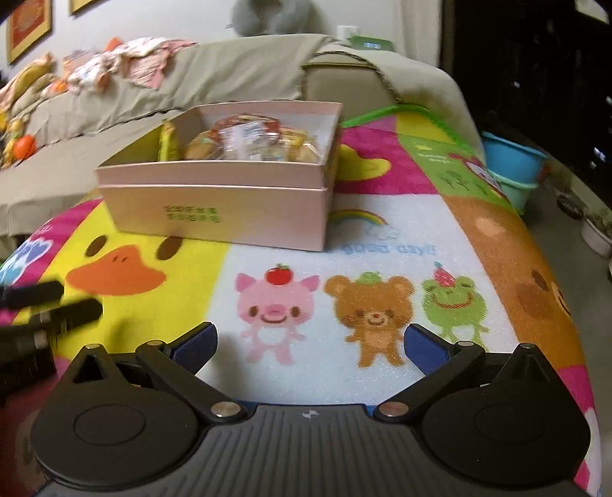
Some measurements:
camera depth of the surface at (381, 411) (inches)	2.2
distance the surface at (224, 370) to the surface at (246, 370) (inches)	0.5
the surface at (531, 210) camera depth (inches)	52.7
farther target (the surface at (204, 216), the surface at (224, 370))	surface at (204, 216)
the surface at (246, 370) distance to camera (inches)	5.7
estimated depth of the surface at (476, 260) (inches)	8.0
range to the surface at (353, 208) (inches)	10.2
